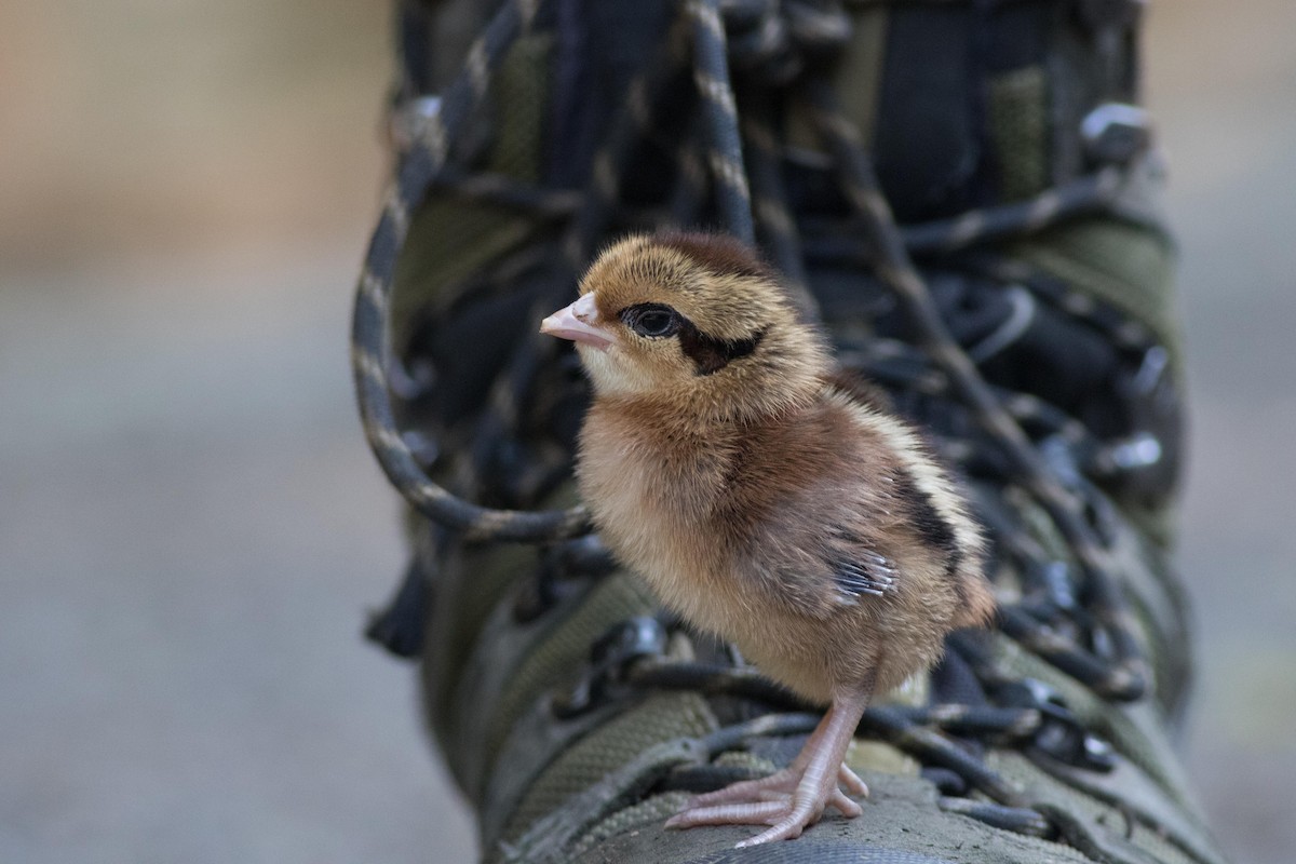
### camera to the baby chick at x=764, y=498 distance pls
About 25.7cm from the camera.

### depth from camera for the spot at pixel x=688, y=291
About 25.9cm from the camera.

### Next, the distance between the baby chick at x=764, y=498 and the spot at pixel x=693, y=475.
It comes to 0.9cm.

